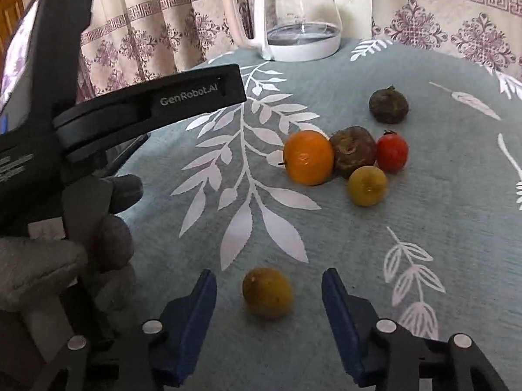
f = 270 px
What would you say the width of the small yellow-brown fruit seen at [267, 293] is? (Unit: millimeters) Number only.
26
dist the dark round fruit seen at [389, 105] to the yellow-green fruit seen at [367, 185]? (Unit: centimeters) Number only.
11.8
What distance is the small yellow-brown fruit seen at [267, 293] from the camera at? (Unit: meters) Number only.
0.127
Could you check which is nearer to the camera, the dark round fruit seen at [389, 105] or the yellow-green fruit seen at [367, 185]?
yellow-green fruit
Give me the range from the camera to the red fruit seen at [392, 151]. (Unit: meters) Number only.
0.183
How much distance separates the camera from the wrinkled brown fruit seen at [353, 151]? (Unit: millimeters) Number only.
187
